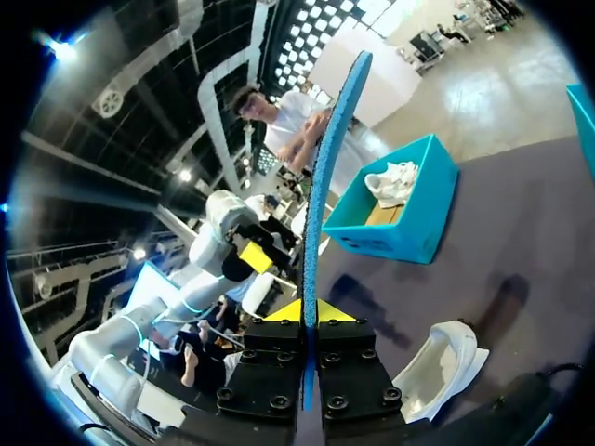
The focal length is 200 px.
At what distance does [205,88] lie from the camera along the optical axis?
3.581 meters

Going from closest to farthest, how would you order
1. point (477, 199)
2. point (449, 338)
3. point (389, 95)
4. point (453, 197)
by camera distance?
point (449, 338) < point (477, 199) < point (453, 197) < point (389, 95)

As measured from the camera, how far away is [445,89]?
2396 millimetres

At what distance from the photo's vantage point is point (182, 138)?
422.7 centimetres

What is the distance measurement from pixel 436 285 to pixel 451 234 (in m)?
0.123

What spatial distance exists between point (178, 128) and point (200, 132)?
952 millimetres

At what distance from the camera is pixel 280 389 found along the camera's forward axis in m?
0.048

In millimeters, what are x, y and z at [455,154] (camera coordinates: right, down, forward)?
(1536, -785, 1557)

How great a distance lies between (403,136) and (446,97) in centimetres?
123.4

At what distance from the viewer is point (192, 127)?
4.306m

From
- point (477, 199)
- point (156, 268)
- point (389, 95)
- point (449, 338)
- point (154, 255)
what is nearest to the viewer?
point (449, 338)

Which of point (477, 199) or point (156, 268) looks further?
point (156, 268)

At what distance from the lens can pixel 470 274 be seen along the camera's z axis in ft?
0.851

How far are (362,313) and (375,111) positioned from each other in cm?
581.2

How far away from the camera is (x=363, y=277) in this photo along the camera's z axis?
1.792 ft

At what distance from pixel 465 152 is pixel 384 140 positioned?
8.490 feet

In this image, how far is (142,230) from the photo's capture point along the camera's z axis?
4.419m

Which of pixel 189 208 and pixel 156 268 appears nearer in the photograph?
pixel 156 268

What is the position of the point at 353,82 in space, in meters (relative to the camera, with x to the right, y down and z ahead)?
(0.019, -0.064, 0.067)

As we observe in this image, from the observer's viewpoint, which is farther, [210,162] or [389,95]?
[210,162]

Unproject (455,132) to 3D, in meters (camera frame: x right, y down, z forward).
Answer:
(1.777, -1.183, 1.704)

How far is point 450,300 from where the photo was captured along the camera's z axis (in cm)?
26.9

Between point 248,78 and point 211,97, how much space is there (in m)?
1.551
